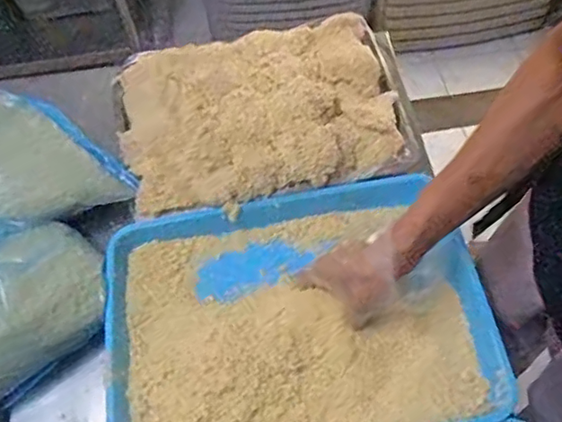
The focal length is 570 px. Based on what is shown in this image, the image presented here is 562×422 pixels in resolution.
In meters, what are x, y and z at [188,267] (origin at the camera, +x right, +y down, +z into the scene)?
(-0.111, 0.068, 0.693)

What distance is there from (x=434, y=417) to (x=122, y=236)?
406 millimetres

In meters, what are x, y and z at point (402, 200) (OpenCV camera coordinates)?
(0.150, -0.013, 0.694)

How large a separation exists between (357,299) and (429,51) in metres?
1.609

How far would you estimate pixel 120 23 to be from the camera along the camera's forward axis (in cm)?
190.6

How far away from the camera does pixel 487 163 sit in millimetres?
513

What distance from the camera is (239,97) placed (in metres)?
0.719

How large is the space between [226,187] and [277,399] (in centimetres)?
25.0

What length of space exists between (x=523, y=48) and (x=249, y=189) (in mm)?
1646

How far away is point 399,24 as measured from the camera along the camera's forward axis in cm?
185.5

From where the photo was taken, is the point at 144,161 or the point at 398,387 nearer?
the point at 398,387

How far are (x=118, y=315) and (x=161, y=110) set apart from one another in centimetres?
26.3

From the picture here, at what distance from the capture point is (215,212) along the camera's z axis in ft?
2.290

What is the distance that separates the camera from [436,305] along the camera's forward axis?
624mm

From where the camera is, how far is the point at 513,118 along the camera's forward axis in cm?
50.4

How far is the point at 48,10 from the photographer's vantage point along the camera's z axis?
1802 mm

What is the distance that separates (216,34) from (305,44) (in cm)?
113.8

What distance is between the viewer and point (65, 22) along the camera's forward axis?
5.990ft

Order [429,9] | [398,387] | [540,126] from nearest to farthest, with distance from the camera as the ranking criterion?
[540,126], [398,387], [429,9]

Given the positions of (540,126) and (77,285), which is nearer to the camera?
(540,126)

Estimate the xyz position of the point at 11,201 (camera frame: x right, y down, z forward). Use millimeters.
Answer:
(-309, -10, 666)

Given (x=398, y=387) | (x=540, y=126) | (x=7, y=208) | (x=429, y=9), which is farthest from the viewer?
(x=429, y=9)

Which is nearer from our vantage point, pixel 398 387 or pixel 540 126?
pixel 540 126
